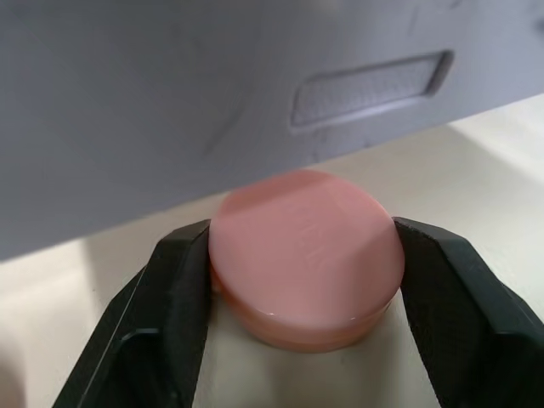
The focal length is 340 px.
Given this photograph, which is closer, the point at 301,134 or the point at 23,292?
the point at 301,134

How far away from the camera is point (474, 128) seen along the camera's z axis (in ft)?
0.556

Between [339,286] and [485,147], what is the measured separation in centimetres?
12.8

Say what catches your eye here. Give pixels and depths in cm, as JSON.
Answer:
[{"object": "sponge", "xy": [307, 254], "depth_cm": 8.1}]

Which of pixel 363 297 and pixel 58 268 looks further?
pixel 58 268

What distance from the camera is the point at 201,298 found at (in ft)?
0.254

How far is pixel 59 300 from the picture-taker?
0.094 metres

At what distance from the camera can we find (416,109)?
68 millimetres

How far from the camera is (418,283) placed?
78mm

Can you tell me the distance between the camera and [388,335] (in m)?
0.092

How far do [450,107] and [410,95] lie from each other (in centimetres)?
1.5

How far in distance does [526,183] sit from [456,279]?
4.38 inches

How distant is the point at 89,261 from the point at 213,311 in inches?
1.81

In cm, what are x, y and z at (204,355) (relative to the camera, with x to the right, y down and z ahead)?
(-1.7, 4.0, 8.5)

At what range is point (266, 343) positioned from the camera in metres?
0.088

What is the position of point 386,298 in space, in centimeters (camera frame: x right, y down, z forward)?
(2.6, 2.3, 7.6)

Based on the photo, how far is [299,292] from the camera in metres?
0.075
